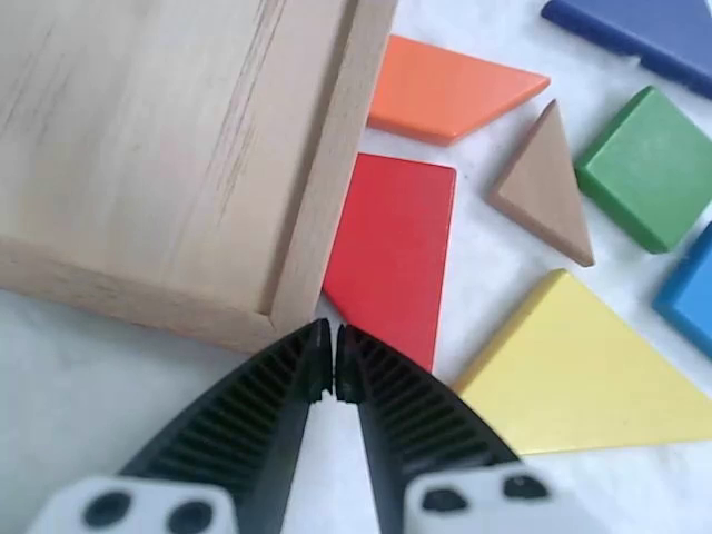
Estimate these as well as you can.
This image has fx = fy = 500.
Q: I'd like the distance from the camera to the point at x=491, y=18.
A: 17.2 cm from the camera.
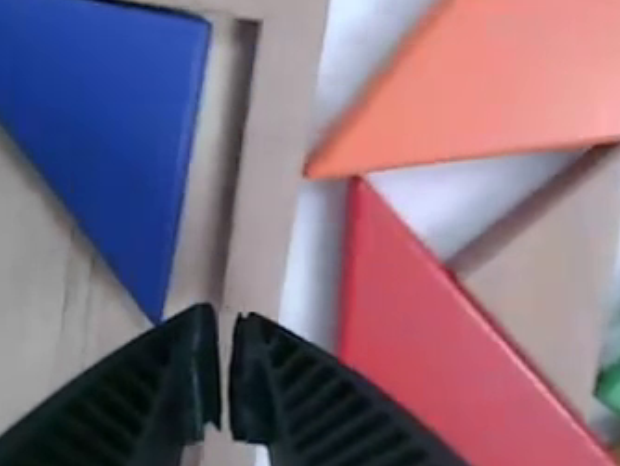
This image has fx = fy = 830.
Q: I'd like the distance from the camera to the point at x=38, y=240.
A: 13.8 cm from the camera.
